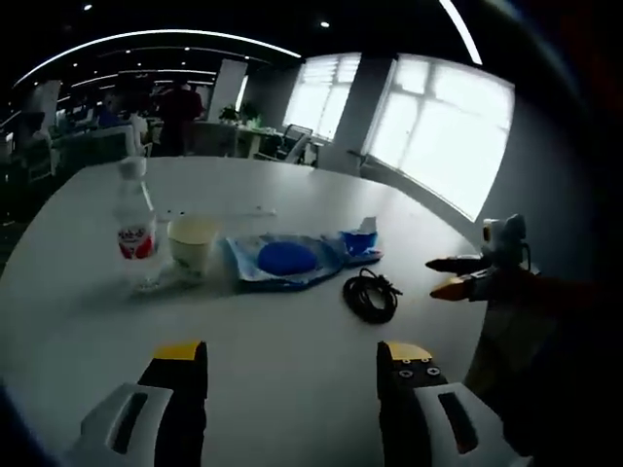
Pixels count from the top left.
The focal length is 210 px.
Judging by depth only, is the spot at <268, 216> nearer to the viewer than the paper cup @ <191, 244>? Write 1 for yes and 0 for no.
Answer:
0
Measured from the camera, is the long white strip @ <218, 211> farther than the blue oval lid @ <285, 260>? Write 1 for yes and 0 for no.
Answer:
1
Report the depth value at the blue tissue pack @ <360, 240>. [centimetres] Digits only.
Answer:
44.9
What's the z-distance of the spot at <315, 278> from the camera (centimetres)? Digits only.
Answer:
35.0
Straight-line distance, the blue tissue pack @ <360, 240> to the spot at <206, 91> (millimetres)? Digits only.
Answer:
5328
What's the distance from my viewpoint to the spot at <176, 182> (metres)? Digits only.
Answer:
0.532
